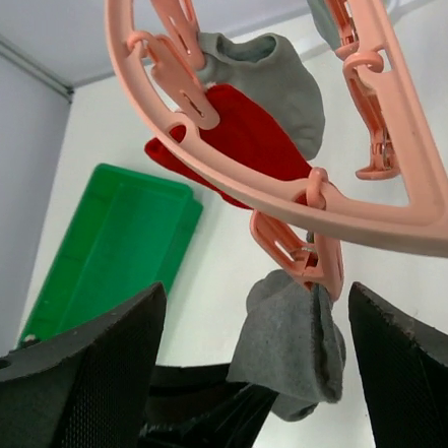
In image pixel coordinates, with x growing rightward, does the sock at x=291, y=350 have a smaller x value than the pink clip at x=174, y=20? Answer: no
Which side of the sock at x=291, y=350 would I tap, right or left as seen in the image, to move it farther from the pink clip at x=174, y=20? Answer: left
